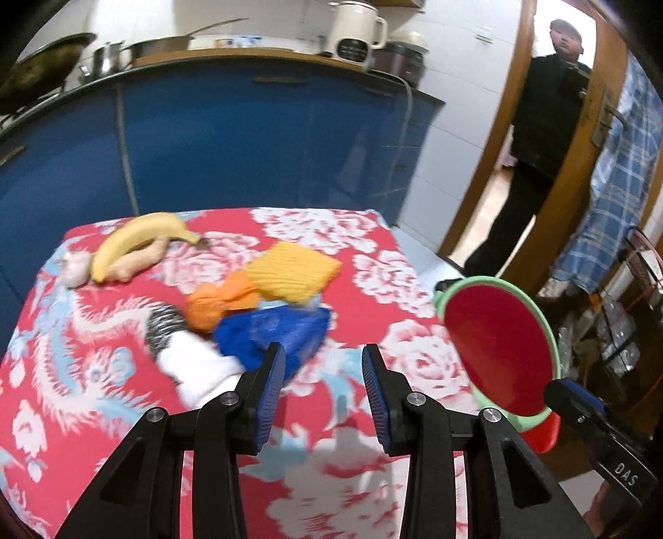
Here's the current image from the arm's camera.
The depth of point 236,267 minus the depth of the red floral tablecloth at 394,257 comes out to -2.3 inches.
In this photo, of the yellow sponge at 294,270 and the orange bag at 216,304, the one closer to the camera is the orange bag.
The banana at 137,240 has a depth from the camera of 10.0 inches.
